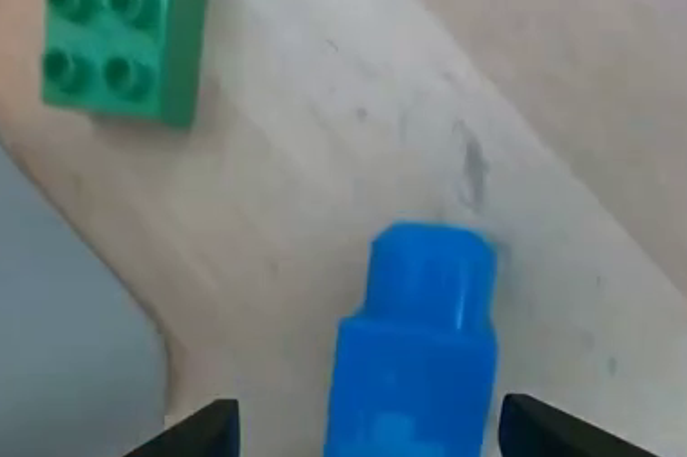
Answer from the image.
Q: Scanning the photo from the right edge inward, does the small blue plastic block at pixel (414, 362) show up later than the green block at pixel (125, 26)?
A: no
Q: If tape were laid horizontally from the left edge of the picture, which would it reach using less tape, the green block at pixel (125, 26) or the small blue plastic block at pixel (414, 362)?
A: the green block
